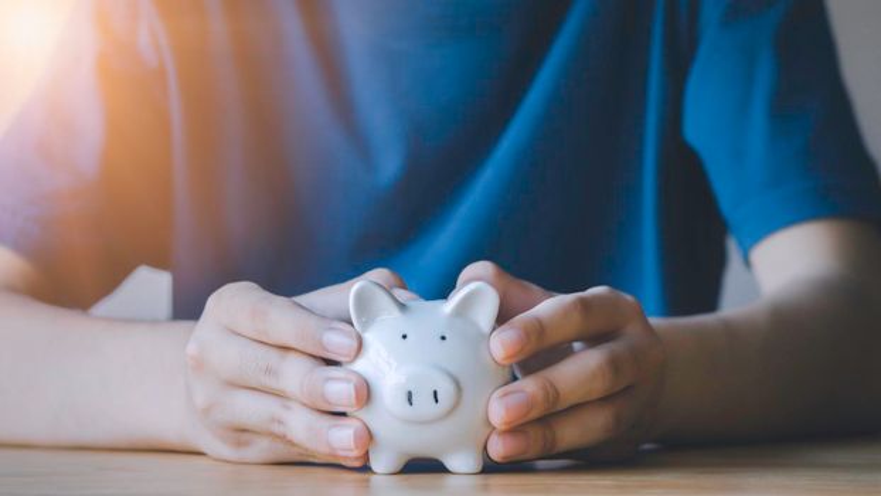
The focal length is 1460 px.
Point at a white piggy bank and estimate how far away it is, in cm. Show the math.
Pixel: (427, 374)
Opposite edges: (421, 301), (432, 457)
Size in pixels = √((432 − 421)² + (457 − 301)²) = 156 px
Physical size ≈ 5.8 cm
Depth = focal length × physical size / size in pixels = 1460 × 5.8 / 156 = 54.3 cm
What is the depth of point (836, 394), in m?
0.72
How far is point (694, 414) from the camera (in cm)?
65.4
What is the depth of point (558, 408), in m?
0.55
